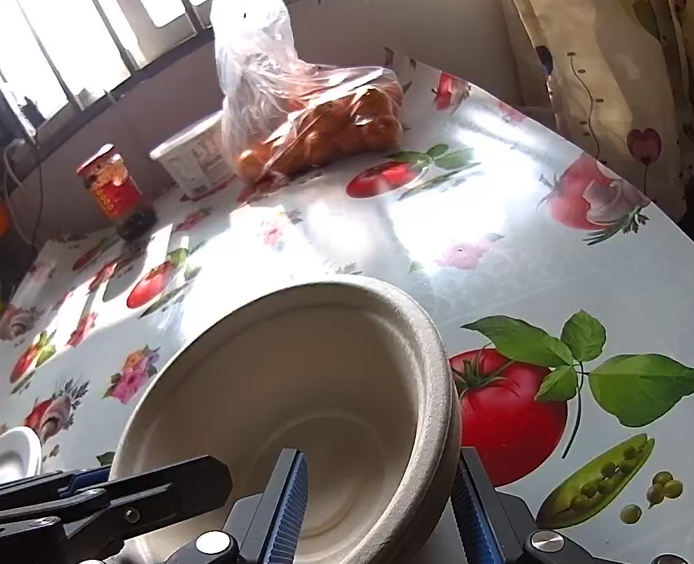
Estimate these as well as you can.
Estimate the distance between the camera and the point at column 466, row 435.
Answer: 157 mm.
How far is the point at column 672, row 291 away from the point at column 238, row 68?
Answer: 463 mm.
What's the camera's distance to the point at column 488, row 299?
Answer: 210 mm.
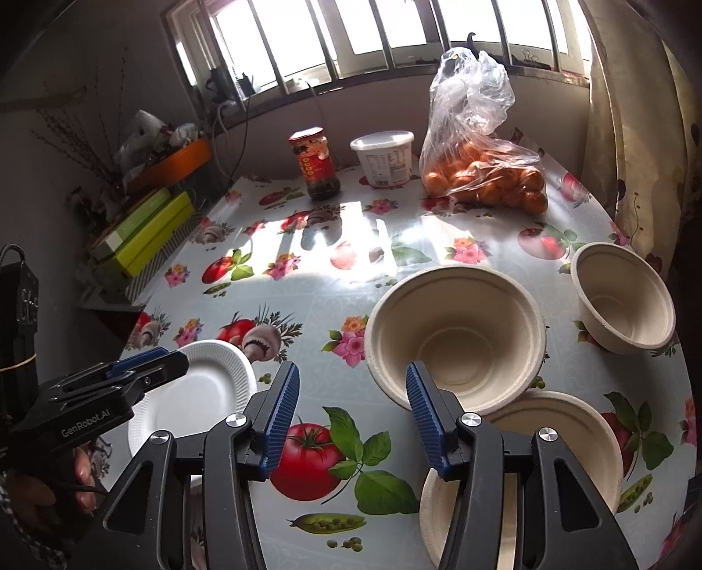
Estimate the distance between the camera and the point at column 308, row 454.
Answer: 188 mm.
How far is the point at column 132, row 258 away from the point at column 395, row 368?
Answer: 610 mm.
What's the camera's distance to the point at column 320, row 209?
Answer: 470 mm.
